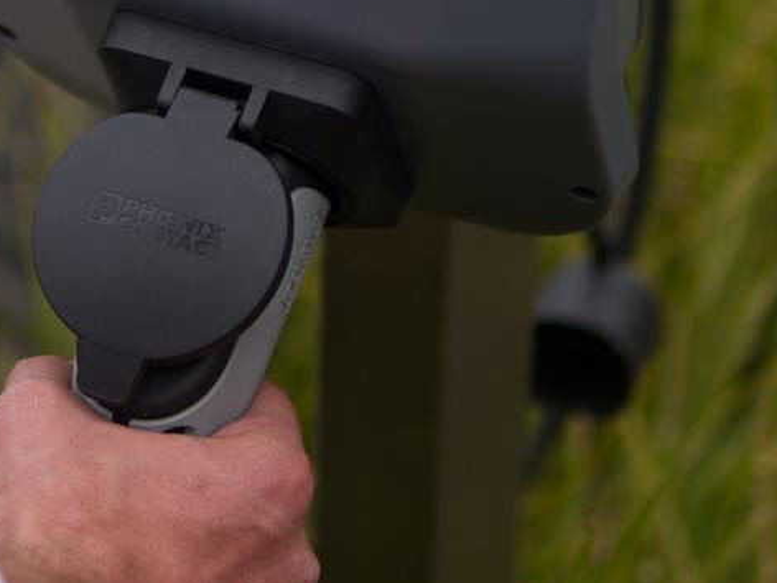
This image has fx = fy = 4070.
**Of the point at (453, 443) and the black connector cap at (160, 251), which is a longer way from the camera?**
The point at (453, 443)

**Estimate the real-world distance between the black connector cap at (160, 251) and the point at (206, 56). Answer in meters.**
Approx. 0.07 meters

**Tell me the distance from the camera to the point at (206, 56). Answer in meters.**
Approx. 1.30 meters

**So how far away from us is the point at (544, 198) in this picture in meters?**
Approx. 1.29 meters

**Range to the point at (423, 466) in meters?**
Approx. 1.46 meters

